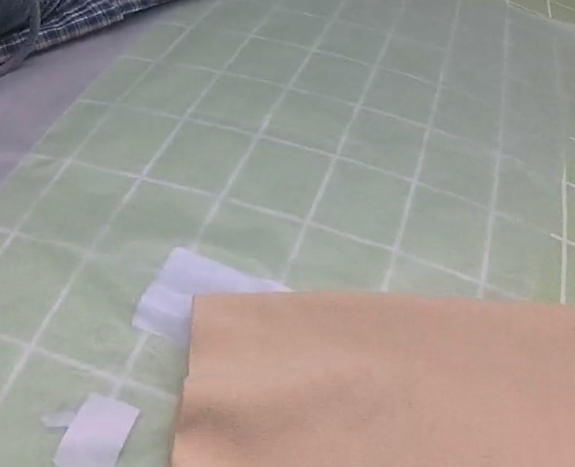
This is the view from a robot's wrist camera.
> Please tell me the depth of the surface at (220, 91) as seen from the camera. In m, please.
~0.306 metres
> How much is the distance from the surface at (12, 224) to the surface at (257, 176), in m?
~0.109 metres
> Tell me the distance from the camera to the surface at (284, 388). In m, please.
~0.185 metres
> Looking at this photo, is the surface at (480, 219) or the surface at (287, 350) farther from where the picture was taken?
The surface at (480, 219)
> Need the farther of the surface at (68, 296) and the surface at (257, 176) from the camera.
The surface at (257, 176)
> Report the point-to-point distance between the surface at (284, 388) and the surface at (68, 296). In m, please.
~0.091 metres
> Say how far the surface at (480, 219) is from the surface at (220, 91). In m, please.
~0.146 metres
